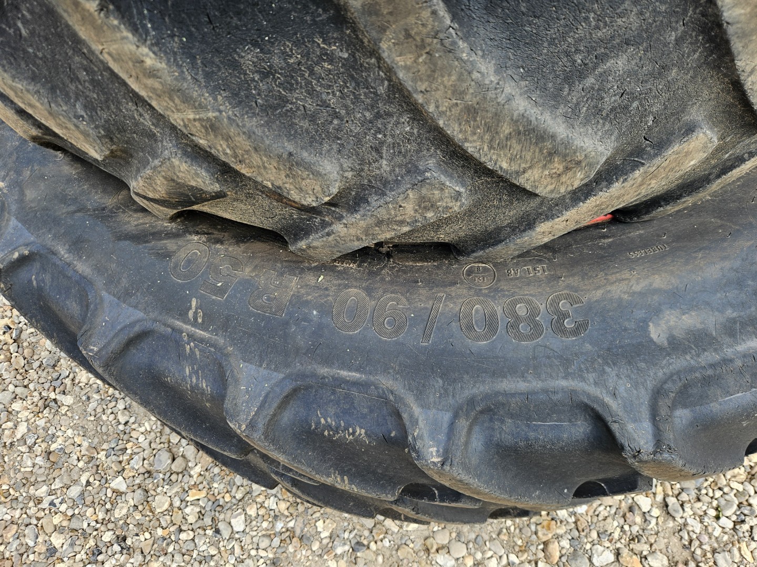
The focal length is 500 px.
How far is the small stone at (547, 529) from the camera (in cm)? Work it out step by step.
Opposite edges: (545, 520), (545, 541)
Physical span ≈ 4.7 cm
Span in pixels = 541 − 520 = 21 px
Distance from the camera = focal length × physical span ÷ span in pixels = 500 × 4.7 ÷ 21 = 111.9 cm
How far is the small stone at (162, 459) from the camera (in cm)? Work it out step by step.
Opposite edges: (163, 448), (162, 470)
Physical span ≈ 5.6 cm
Span in pixels = √((163 − 162)² + (470 − 448)²) = 22 px
Distance from the camera = focal length × physical span ÷ span in pixels = 500 × 5.6 ÷ 22 = 127.3 cm
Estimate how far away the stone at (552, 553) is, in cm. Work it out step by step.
Opposite edges: (549, 539), (555, 564)
Physical span ≈ 5.5 cm
Span in pixels = √((555 − 549)² + (564 − 539)²) = 26 px
Distance from the camera = focal length × physical span ÷ span in pixels = 500 × 5.5 ÷ 26 = 105.8 cm
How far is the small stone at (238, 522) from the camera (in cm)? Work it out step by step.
Opposite edges: (238, 510), (238, 531)
Physical span ≈ 5.0 cm
Span in pixels = 531 − 510 = 21 px
Distance from the camera = focal length × physical span ÷ span in pixels = 500 × 5.0 ÷ 21 = 119.0 cm
